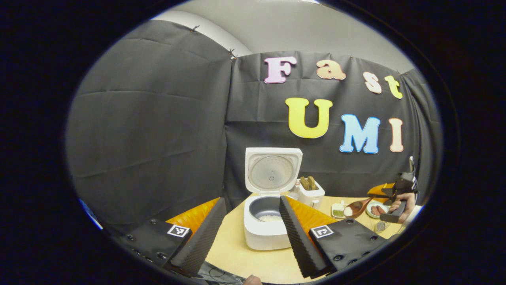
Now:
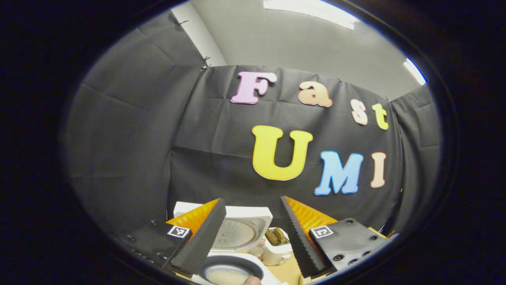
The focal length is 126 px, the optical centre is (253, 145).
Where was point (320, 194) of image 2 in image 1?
[344, 151]
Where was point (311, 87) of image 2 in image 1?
[326, 64]
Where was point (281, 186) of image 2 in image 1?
[312, 144]
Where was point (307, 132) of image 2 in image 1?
[328, 100]
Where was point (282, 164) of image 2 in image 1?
[311, 125]
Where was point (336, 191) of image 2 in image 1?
[358, 150]
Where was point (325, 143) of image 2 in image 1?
[344, 108]
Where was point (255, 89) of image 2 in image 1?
[281, 71]
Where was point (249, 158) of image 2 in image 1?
[286, 122]
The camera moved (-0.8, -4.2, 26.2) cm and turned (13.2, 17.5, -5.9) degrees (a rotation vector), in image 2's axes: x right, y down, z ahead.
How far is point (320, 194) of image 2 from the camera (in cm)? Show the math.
In image 1: (344, 151)
Lens distortion: too large to triangulate
Depth ≈ 65.0 cm
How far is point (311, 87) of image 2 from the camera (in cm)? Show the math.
In image 1: (326, 64)
Lens distortion: too large to triangulate
Depth ≈ 82.2 cm
